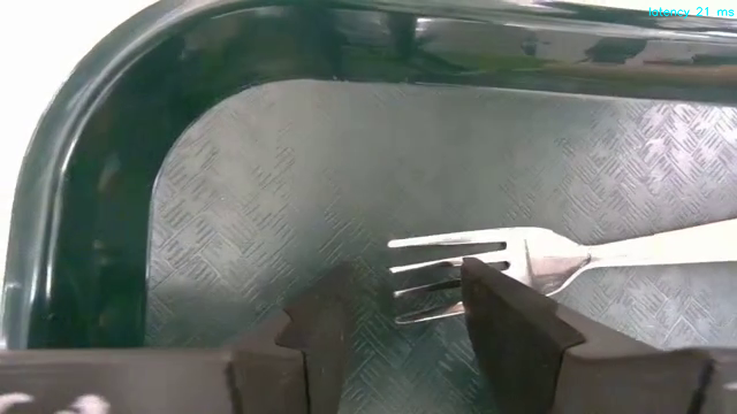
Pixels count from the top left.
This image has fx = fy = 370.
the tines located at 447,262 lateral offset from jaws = right: 1.4 centimetres
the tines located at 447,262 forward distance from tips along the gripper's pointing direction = 0.8 centimetres
